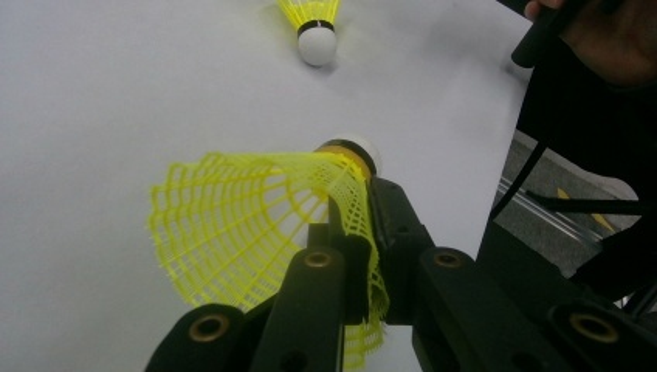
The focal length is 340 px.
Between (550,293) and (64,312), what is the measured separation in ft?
1.215

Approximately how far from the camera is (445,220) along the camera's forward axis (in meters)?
0.197

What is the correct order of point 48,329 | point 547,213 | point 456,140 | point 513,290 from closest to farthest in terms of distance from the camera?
1. point 48,329
2. point 456,140
3. point 513,290
4. point 547,213

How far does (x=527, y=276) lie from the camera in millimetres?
331

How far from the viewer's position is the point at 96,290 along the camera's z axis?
12.6 cm

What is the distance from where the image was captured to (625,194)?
62.93 inches

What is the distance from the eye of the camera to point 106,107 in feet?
0.560

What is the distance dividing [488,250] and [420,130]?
185 mm

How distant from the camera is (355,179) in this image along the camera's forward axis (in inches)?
4.42

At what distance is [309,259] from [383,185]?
4.7 cm

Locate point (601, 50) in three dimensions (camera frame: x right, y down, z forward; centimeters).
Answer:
(22.7, -11.3, 27.8)

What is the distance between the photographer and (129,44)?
0.656 ft

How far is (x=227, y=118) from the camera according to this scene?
0.624 feet

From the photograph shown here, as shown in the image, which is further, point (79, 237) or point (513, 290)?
point (513, 290)

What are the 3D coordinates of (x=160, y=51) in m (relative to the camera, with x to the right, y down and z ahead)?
(-0.103, -0.082, 0.204)

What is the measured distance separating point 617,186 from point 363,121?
6.425 feet

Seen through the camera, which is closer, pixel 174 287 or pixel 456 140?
pixel 174 287
